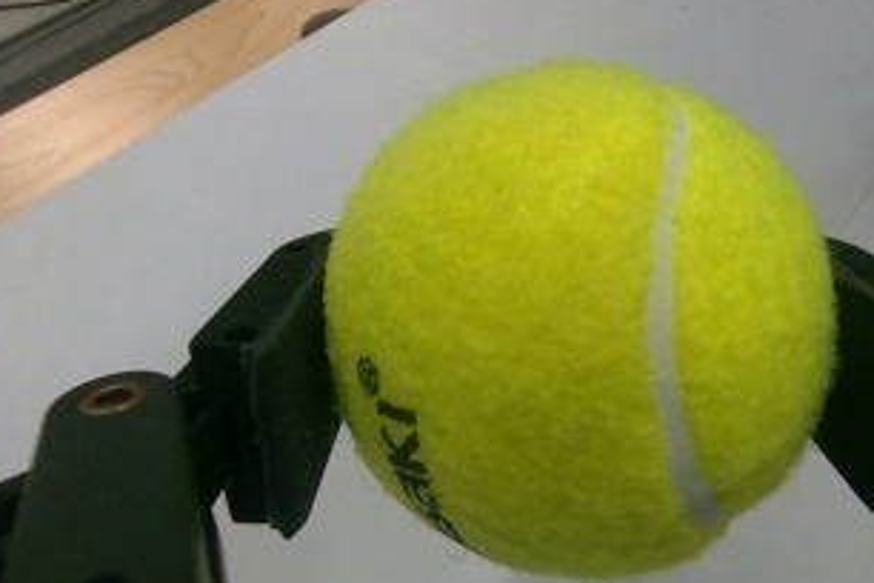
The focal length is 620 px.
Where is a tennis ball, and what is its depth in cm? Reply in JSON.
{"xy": [578, 290], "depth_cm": 5.0}
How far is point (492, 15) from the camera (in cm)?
37.6
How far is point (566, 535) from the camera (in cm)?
5.8
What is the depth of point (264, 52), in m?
0.386
